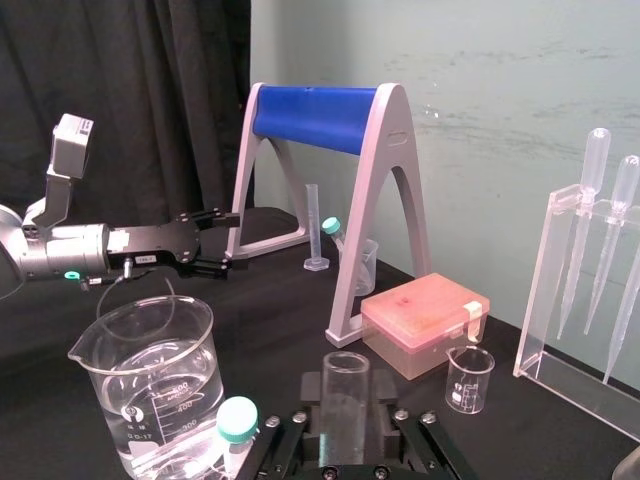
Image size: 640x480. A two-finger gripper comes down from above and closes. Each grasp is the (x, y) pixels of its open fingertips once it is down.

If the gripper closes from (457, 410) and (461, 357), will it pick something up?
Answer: Yes

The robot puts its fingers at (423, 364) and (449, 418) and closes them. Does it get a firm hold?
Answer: No

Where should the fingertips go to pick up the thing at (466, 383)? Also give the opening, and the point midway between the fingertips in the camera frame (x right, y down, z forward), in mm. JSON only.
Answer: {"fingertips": [[432, 375], [502, 392]], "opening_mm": 62, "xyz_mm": [131, 126, 361]}

